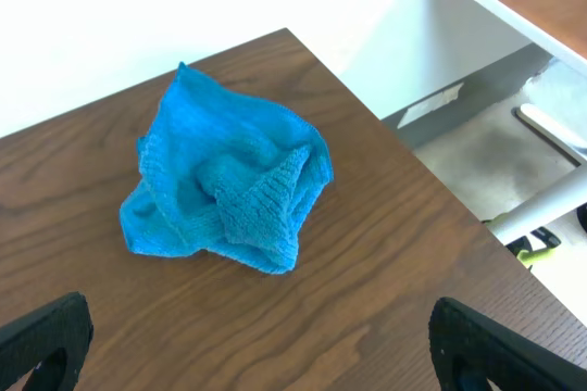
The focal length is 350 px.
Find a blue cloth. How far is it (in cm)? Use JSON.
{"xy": [236, 168], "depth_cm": 29.0}
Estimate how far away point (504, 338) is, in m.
0.070
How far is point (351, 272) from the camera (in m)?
0.297
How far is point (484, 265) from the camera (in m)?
0.305
